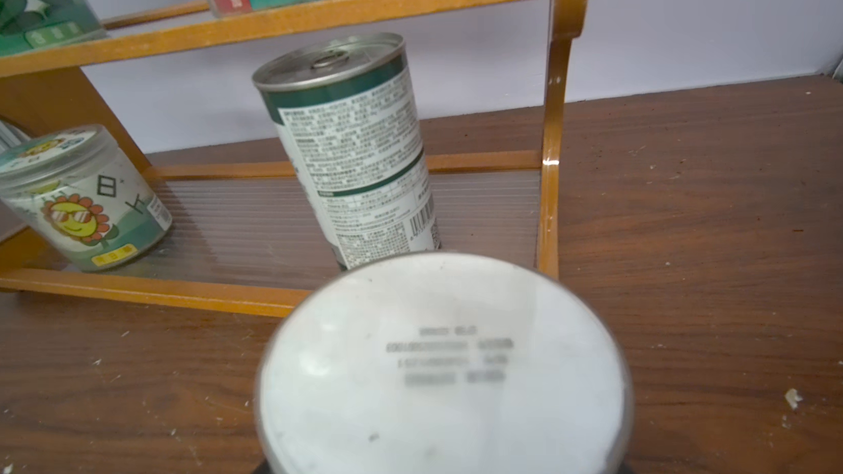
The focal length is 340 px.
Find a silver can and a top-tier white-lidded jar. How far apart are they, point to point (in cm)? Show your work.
Silver can: at (336, 90), depth: about 14.8 cm
Top-tier white-lidded jar: at (444, 397), depth: about 6.8 cm
Difference across the image: about 10.7 cm
Depth difference = 14.8 - 6.8 = 8.0 cm
Total distance = sqrt(difference across the image^2 + depth difference^2) = sqrt(10.7^2 + 8.0^2) = 13.4 cm
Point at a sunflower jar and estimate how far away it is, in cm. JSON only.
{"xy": [68, 179], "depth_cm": 25.6}
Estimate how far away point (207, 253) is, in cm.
30.2
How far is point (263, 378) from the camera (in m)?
0.07
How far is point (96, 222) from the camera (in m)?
0.28
